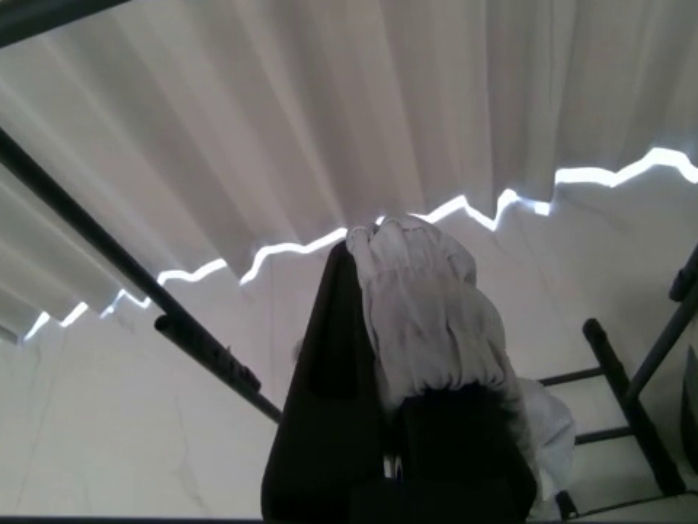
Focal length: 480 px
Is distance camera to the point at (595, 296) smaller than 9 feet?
yes
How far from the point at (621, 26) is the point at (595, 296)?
roughly 2.1 feet
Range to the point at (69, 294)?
roughly 5.1 feet
